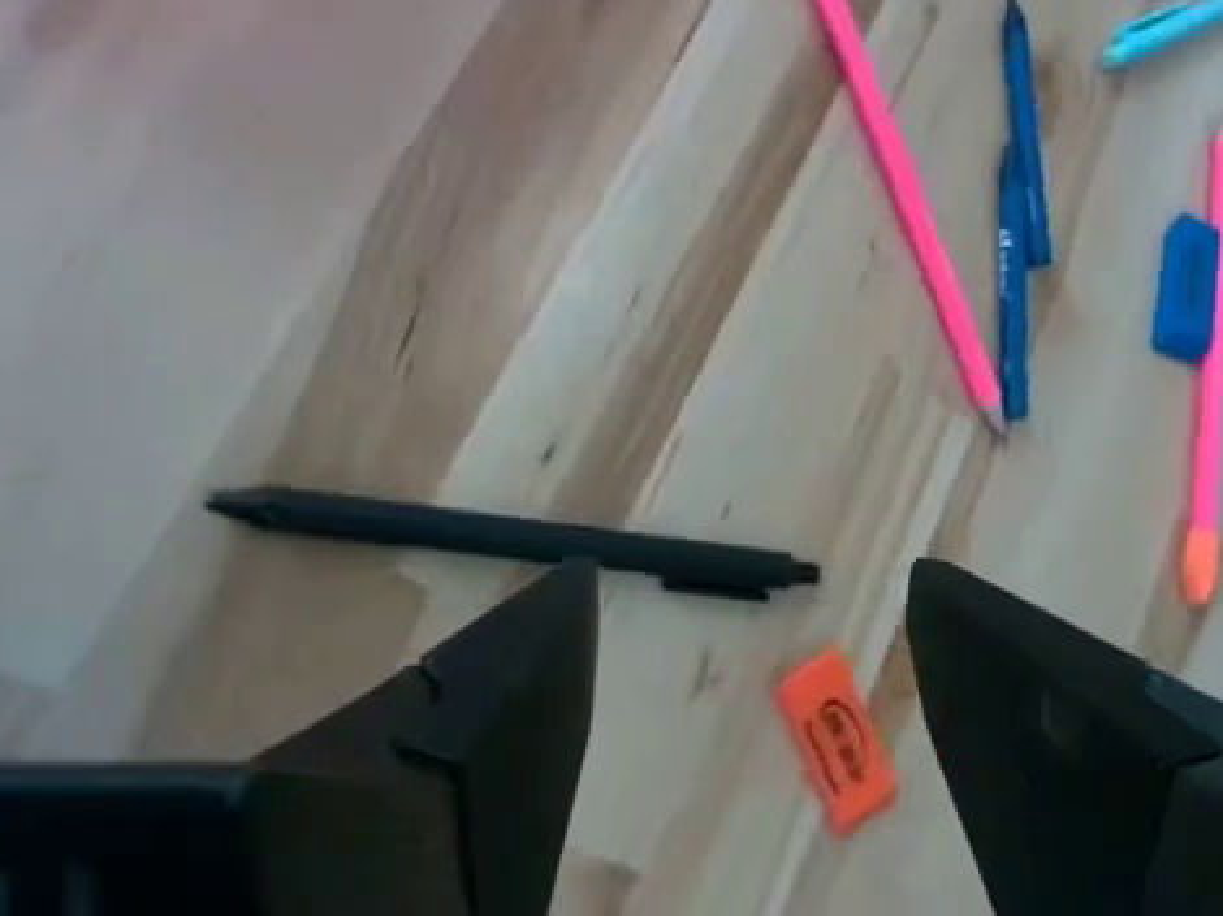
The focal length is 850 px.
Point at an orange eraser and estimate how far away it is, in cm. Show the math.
Position in the image: (852, 774)
Endpoints: (803, 755), (871, 727)
Apparent size = sqrt((871 - 803)^2 + (755 - 727)^2) = 74 px
Real size ≈ 2.1 cm
Distance = focal length * real size / apparent size = 850 * 2.1 / 74 = 24.1 cm
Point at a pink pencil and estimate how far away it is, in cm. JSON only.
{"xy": [880, 123], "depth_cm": 24.7}
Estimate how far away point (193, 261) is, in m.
0.17
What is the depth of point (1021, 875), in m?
0.08
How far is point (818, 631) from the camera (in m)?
0.23
